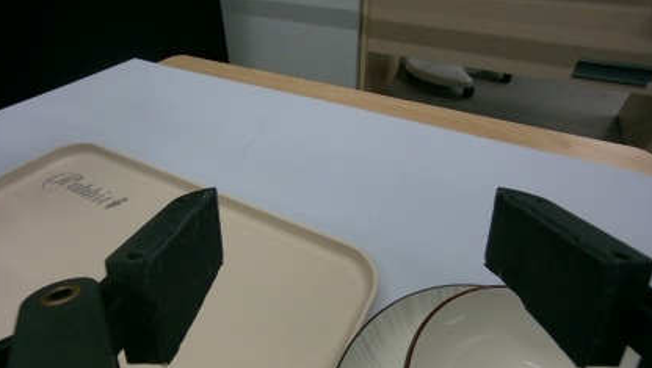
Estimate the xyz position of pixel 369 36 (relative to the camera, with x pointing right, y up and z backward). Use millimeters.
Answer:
(178, 608, -1404)

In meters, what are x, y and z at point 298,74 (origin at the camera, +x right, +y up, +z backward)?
(-0.128, 0.514, -1.595)

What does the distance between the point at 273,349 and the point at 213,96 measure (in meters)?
0.392

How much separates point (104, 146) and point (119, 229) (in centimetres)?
15.8

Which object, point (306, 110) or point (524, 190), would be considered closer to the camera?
point (524, 190)

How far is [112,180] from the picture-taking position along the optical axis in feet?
1.118

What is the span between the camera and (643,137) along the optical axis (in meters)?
1.265

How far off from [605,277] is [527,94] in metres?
2.008

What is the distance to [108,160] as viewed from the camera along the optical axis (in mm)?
367

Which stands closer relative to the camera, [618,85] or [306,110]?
[306,110]

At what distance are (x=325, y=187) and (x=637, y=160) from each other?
36.8 cm

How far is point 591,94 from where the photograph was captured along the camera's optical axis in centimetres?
174.3

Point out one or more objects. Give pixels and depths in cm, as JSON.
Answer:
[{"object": "tray", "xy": [306, 256], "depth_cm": 26.6}]

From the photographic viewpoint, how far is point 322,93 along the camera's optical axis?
539 millimetres

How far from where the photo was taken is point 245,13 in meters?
1.520

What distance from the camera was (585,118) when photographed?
156.5cm

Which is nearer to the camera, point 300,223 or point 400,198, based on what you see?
point 300,223

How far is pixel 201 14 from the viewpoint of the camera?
4.538 feet
